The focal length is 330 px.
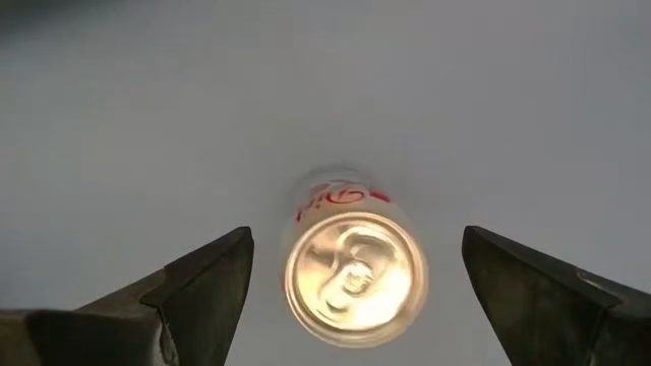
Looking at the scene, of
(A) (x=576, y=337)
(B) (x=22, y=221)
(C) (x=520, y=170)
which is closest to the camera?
(A) (x=576, y=337)

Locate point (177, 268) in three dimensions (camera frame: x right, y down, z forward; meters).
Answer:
(-0.035, 0.019, 0.075)

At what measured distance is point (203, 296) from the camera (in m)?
0.074

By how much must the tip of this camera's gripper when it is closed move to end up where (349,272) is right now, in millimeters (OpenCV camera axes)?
(-1, 16, 26)

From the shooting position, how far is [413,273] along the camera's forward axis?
14.0 centimetres

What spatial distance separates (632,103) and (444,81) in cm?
17.2

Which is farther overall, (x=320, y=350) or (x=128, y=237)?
(x=320, y=350)

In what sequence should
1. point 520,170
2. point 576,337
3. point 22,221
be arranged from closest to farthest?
point 576,337
point 22,221
point 520,170

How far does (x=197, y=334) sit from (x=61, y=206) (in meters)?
0.217

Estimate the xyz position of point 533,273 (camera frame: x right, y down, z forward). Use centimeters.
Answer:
(4.7, 2.0, 7.4)

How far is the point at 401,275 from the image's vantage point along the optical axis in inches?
5.49

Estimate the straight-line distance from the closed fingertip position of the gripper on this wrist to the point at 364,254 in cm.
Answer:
2.8

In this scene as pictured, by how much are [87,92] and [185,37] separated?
74 mm

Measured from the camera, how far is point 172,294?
6.3cm

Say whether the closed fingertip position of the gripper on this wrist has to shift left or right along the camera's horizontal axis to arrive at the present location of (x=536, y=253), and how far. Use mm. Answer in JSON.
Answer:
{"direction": "right", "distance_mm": 42}

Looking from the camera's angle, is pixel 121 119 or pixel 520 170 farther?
pixel 520 170

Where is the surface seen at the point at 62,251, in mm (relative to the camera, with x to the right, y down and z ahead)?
(-185, 45, 227)

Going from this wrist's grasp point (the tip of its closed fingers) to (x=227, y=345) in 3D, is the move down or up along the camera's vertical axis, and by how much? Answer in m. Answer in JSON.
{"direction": "down", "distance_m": 0.023}

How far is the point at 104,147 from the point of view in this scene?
0.730 ft

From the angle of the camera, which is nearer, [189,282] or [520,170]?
[189,282]

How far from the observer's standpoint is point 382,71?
0.809 feet

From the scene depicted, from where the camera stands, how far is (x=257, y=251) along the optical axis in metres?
0.250

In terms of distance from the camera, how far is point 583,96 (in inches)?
10.67

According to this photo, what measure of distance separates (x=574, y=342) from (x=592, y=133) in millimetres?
286

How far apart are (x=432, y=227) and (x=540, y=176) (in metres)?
0.104

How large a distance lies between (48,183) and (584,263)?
441mm

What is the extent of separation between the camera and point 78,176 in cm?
22.2
